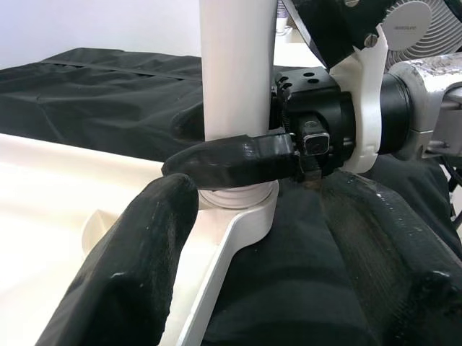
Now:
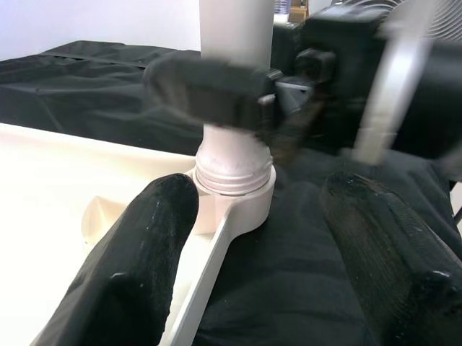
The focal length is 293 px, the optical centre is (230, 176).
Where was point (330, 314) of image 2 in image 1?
[332, 324]
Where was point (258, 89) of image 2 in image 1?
moved
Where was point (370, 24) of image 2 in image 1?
moved
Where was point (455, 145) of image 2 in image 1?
moved
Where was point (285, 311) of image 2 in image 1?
[288, 321]
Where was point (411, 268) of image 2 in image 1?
on the gripper
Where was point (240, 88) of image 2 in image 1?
moved
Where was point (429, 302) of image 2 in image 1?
on the gripper
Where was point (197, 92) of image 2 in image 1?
moved
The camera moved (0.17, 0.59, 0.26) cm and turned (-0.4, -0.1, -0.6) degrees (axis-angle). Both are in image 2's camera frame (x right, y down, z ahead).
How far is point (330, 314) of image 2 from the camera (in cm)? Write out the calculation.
Same point in image 1: (332, 324)
Lens distortion: small
With the camera's turn undone = (332, 324) rotated by (0.4, 0.1, 0.6) degrees = (331, 323)
Parallax in y = 323 − 314 = 9 px, too small to triangulate
Depth by eye ≈ 16.5 cm
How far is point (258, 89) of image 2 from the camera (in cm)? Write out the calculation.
Same point in image 1: it moved, so can't triangulate
Depth by eye ≈ 10.6 cm
